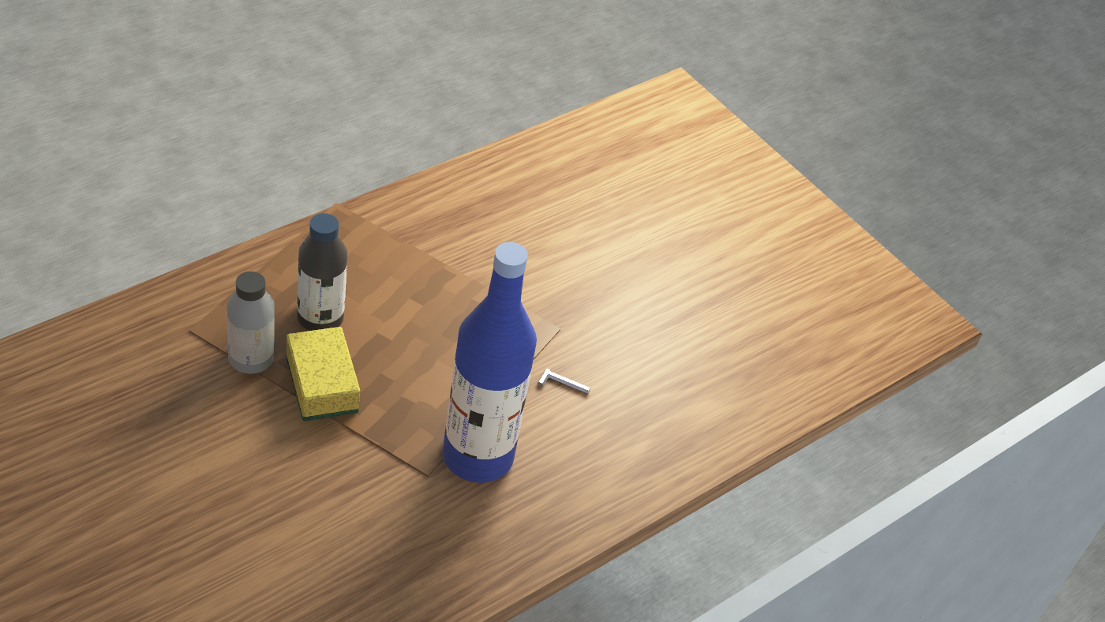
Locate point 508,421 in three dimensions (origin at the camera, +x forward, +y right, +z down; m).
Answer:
(1.578, -0.044, 0.110)

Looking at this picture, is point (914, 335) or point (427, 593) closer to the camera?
point (427, 593)

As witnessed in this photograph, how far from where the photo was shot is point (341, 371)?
166.8cm

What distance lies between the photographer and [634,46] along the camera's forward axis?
3.291m

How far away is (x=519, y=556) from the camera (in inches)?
62.62

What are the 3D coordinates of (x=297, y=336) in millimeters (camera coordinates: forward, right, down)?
(1692, -272, 27)

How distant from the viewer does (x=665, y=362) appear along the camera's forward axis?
5.882ft

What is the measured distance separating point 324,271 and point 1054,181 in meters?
1.964

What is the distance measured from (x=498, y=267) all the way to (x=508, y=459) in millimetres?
271

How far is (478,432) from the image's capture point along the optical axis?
1.581m

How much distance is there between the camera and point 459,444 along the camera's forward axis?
5.272 feet

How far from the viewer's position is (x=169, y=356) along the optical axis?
1.702 m

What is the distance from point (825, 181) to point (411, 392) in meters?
1.569

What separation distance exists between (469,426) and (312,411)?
18.4 cm

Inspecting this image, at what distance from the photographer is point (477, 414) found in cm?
156.2

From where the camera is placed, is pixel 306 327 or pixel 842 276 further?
pixel 842 276

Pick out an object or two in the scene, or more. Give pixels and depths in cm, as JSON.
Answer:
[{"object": "hex key", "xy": [562, 380], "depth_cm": 174.7}, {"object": "bottle", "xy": [322, 275], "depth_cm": 168.3}]

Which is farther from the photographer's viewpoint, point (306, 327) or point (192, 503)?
point (306, 327)
